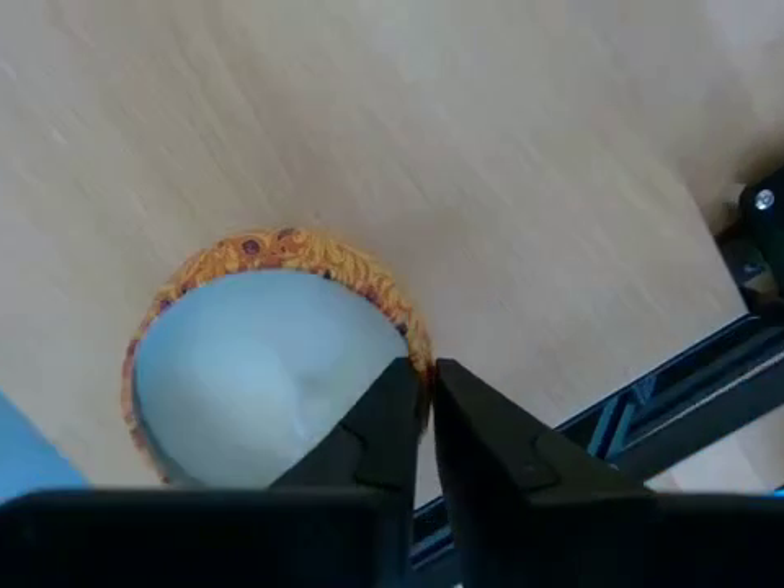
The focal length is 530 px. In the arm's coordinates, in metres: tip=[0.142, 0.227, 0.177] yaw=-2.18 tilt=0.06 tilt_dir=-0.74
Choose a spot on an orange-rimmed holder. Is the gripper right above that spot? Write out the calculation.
Orange-rimmed holder: pixel (252, 368)
Where the gripper would land: (415, 311)
Gap right in the image ≈ -0.039 m
Gap up in the image ≈ -0.003 m
Image right, in the arm's axes = (cos(yaw), sin(yaw)) = (cos(-2.18), sin(-2.18)) = (-0.572, -0.820)
Image up, in the arm's axes = (-sin(yaw), cos(yaw)) = (0.820, -0.572)
Move = gap right × image right + gap up × image up = -0.039 × (-0.572, -0.820) + (-0.003) × (0.820, -0.572) = (0.020, 0.034) m
New position = tip + move = (0.142, 0.227) + (0.020, 0.034) = (0.162, 0.261) m
Distance to move = √(0.020² + 0.034²) = 0.039 m
Lined up (within 0.02 m)? 0.039 ≥ 0.02, so no
